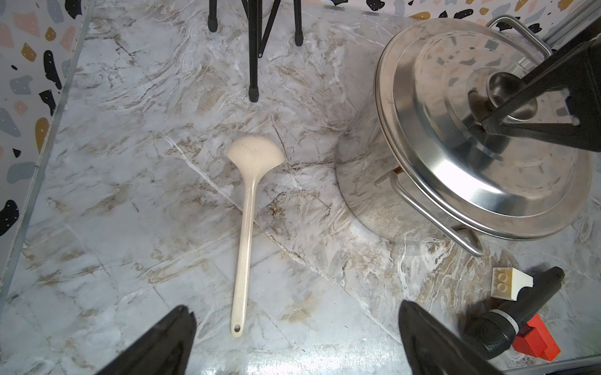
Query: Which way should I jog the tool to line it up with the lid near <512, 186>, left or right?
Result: right
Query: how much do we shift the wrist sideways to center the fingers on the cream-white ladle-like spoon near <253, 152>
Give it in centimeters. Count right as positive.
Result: -6.0
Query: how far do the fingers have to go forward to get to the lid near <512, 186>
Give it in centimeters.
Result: 11.9
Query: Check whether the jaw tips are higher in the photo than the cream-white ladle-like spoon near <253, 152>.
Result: no
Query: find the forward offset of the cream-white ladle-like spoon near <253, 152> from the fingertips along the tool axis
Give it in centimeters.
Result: 22.4
